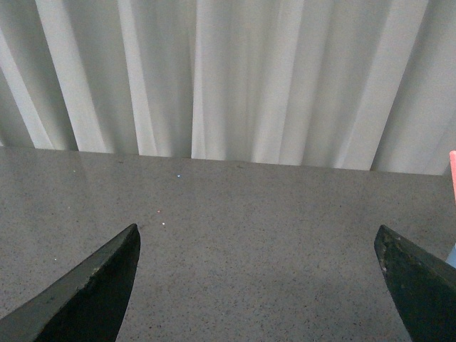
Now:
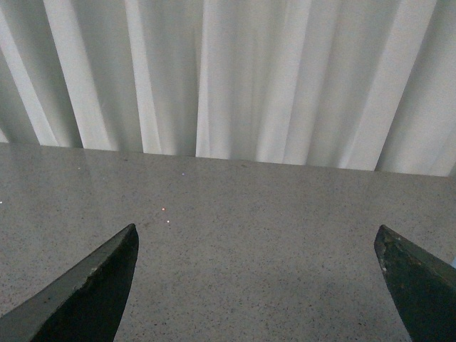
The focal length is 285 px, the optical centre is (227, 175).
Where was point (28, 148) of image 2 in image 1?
[24, 151]
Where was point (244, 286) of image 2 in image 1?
[239, 287]
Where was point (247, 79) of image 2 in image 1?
[242, 80]
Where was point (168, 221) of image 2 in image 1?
[163, 224]
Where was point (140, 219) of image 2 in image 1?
[135, 222]
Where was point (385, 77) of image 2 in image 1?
[378, 76]
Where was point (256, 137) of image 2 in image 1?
[252, 137]
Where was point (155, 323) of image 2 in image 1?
[150, 326]
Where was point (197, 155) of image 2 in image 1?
[193, 157]
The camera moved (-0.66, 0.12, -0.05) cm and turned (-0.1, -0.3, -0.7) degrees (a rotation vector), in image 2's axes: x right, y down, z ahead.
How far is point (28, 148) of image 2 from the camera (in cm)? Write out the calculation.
Match in image 1: (24, 151)
Lens distortion: small
With the camera's turn undone = (24, 151) rotated by (0.1, 0.3, 0.7) degrees = (27, 148)
Parallax in x = 27 - 28 = -1 px, too small to triangulate
Depth by eye ~ 75.7 cm
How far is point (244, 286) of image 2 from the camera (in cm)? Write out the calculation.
Match in image 1: (239, 287)
Lens distortion: small
With the camera's turn undone = (239, 287) rotated by (0.1, 0.3, 0.7) degrees = (239, 287)
Parallax in x = 239 - 244 = -5 px, too small to triangulate
Depth by eye ~ 38.9 cm
